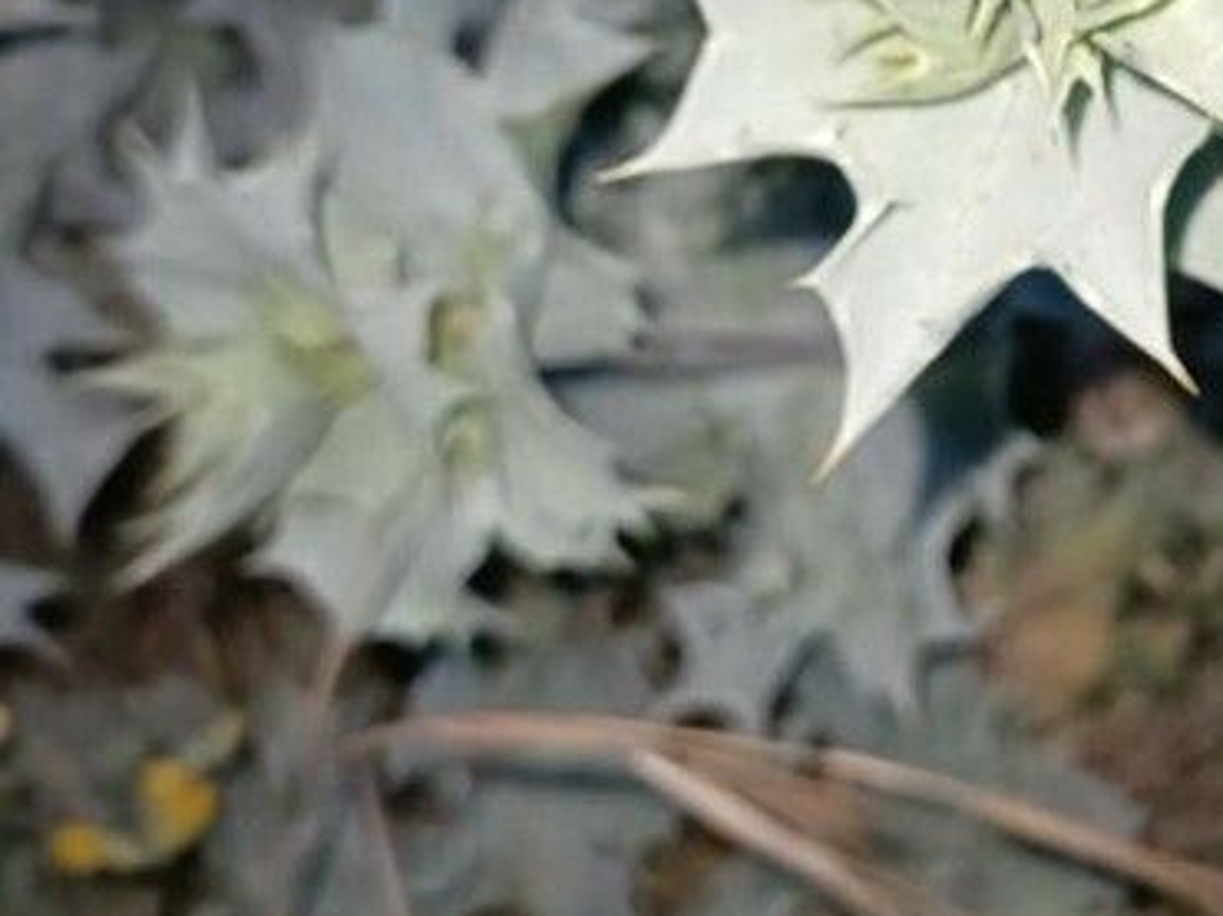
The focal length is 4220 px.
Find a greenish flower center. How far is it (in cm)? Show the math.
Location: (315, 342)
Edges: (269, 286), (358, 398)
Size in pixels = √((358 - 269)² + (398 - 286)²) = 143 px
Actual size ≈ 2.1 cm
Depth = focal length × actual size / size in pixels = 4220 × 2.1 / 143 = 62.0 cm
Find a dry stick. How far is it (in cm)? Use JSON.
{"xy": [877, 782], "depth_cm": 62.3}
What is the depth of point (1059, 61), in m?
0.545
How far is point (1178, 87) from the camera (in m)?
0.544
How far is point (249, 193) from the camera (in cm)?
60.9
